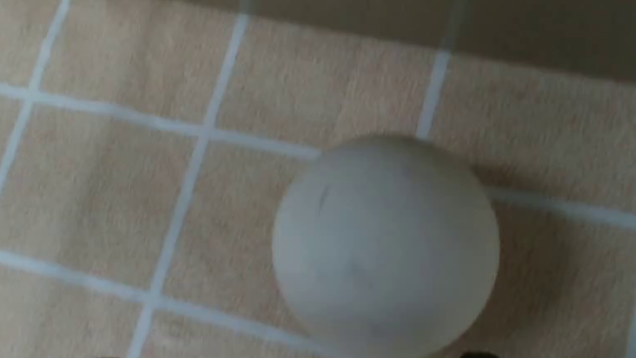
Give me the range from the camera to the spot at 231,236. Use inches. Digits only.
6.4
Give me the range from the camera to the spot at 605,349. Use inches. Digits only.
5.7
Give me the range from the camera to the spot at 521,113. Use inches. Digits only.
6.4
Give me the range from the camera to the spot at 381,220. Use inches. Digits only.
4.7
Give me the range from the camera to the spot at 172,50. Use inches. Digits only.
7.1
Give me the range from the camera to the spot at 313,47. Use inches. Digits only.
6.9
